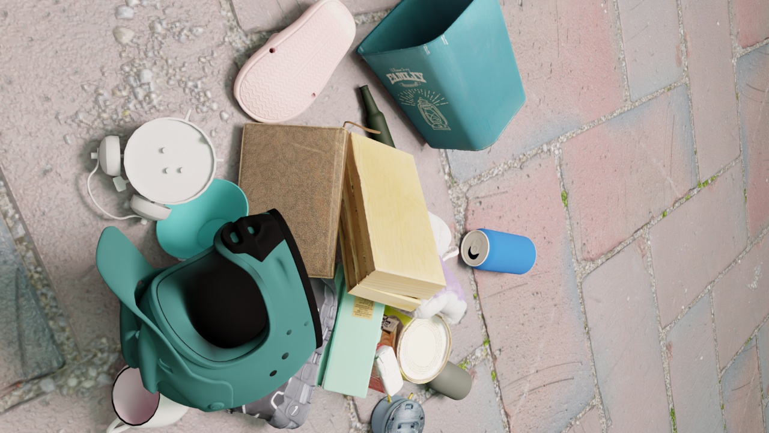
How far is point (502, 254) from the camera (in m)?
1.036
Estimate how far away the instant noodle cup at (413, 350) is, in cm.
93.2
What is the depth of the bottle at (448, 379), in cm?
101.6
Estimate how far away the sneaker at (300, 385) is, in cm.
77.7
